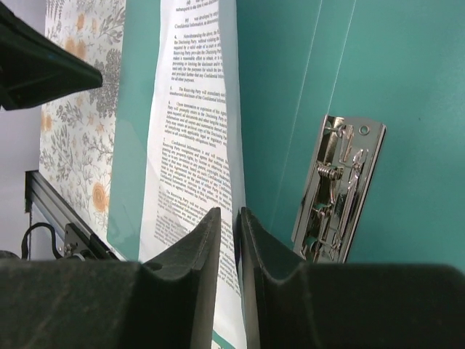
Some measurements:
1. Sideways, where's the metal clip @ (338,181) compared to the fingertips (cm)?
Roughly 6.2 centimetres to the right for the metal clip @ (338,181).
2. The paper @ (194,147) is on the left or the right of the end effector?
Looks like left.
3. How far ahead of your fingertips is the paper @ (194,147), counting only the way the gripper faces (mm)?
97 millimetres.
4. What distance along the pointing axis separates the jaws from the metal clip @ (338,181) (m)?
Roughly 0.023 metres ahead of the tips.
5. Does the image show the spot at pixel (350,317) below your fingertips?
Yes.
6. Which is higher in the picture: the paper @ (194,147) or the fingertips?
The paper @ (194,147) is higher in the picture.
